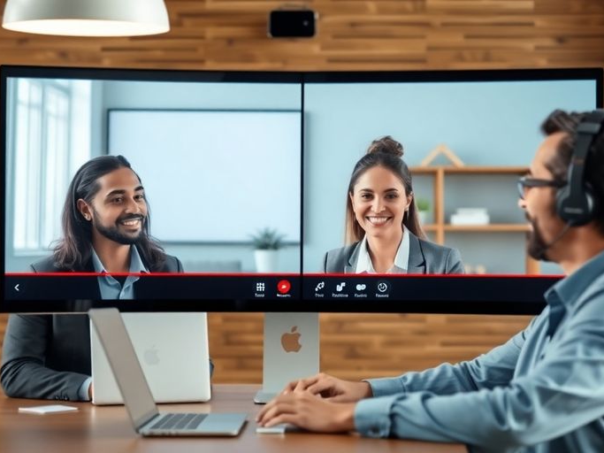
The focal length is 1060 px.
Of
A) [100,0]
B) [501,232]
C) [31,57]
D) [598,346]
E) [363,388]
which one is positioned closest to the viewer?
[598,346]

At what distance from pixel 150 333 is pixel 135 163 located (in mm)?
364

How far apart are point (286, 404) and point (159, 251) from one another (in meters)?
0.55

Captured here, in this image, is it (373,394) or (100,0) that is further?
(100,0)

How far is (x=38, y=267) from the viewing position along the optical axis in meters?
2.23

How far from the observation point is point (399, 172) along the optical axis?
7.21 ft

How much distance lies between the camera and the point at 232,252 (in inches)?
87.0

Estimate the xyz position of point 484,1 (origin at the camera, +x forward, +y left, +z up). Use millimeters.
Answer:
(5264, -910, 1124)

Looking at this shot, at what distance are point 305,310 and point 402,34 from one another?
3285 mm

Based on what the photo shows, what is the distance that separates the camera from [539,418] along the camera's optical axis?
1.56m

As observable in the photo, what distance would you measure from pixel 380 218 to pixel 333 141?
200 millimetres

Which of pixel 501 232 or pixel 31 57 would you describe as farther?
pixel 31 57

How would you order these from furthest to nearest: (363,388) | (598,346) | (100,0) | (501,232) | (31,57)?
(31,57), (501,232), (100,0), (363,388), (598,346)

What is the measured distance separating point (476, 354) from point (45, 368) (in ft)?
10.8

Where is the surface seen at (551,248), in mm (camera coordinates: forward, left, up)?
(1811, -429, -37)

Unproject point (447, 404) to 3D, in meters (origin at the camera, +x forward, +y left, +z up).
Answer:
(1.65, -0.23, -0.28)

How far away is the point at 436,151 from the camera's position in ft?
8.11

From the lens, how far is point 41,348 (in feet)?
7.98

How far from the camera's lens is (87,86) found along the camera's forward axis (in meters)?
2.26

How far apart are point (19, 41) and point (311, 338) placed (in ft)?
12.0

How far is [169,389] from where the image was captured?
86.9 inches

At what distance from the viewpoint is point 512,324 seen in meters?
5.23

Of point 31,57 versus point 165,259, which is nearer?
point 165,259
